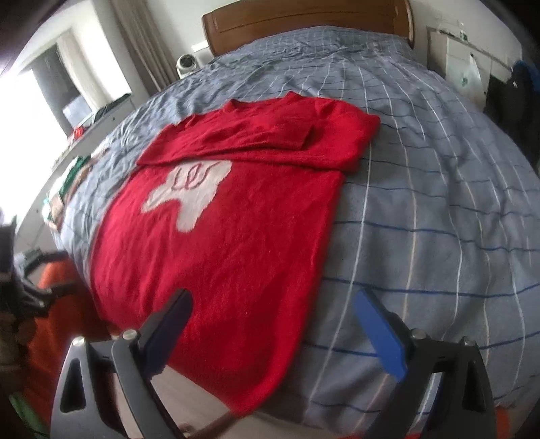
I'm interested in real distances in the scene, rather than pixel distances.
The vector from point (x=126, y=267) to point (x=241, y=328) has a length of 7 inches.
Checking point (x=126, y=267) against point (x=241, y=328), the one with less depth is point (x=241, y=328).
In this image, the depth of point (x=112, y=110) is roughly 57 inches.
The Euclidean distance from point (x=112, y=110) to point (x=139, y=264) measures 95 inches.
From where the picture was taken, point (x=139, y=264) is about 8 inches away.
